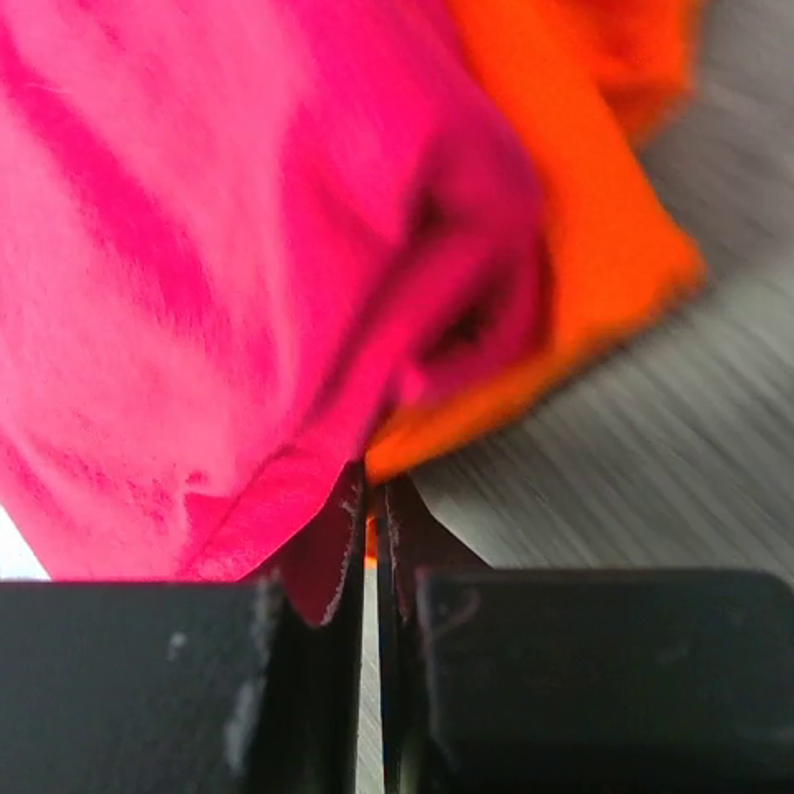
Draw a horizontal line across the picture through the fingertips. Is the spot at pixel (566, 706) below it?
yes
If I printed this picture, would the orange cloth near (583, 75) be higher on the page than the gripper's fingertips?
yes
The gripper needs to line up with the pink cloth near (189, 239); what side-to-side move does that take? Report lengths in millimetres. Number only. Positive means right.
-37
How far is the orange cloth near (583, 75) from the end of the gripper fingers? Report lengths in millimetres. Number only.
92
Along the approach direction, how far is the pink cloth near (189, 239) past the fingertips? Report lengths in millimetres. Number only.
28
